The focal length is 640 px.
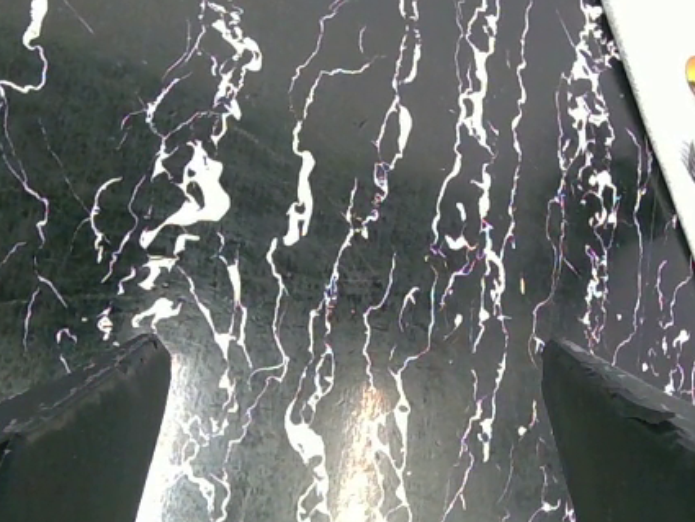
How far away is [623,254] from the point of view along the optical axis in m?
0.476

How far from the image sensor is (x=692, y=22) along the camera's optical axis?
53.8cm

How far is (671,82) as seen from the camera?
51.5 centimetres

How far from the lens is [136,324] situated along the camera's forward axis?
0.979 ft

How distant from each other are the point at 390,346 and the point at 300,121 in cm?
13.6

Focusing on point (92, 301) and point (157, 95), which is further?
point (157, 95)

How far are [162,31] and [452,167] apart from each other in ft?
0.607

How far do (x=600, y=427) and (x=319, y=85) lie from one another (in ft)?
0.919

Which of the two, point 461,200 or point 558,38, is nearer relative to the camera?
point 461,200

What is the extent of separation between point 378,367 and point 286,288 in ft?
0.237

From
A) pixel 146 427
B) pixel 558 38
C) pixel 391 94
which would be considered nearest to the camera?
pixel 146 427

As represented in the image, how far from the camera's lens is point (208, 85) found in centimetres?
32.3

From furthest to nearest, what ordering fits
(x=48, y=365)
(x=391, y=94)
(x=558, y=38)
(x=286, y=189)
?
(x=558, y=38)
(x=391, y=94)
(x=286, y=189)
(x=48, y=365)

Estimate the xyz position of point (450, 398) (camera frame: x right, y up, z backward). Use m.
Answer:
(0.063, -0.084, -0.387)

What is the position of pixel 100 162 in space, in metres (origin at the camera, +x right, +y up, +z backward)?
(-0.113, 0.045, -0.295)

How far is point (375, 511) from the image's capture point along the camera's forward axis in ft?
1.168

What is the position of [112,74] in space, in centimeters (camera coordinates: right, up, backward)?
(-10.9, 8.7, -30.0)

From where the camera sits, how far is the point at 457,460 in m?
0.387

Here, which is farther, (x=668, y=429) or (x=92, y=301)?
(x=92, y=301)

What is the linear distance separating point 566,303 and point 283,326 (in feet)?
0.708

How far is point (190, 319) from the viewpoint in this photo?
311mm

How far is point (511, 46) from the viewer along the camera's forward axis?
0.431 metres

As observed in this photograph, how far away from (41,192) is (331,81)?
0.163 meters
